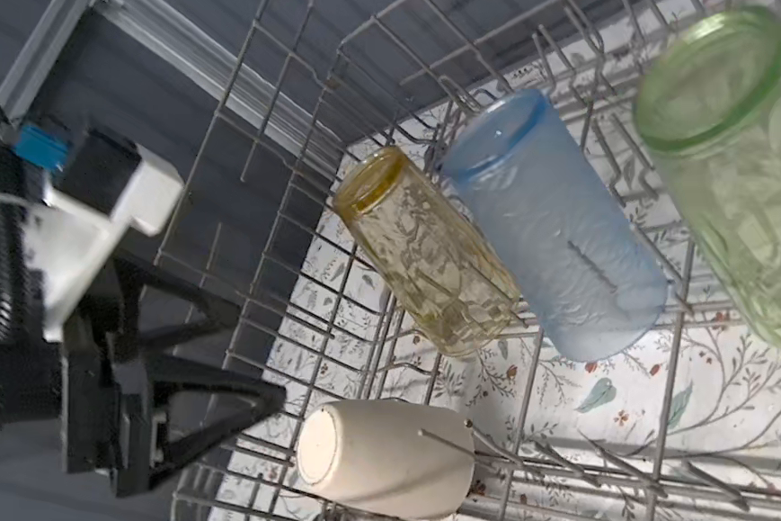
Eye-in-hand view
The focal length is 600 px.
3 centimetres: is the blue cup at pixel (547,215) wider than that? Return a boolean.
True
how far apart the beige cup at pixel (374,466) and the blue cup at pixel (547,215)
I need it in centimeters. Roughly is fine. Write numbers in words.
Eighteen centimetres
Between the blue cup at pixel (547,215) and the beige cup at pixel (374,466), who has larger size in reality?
The blue cup
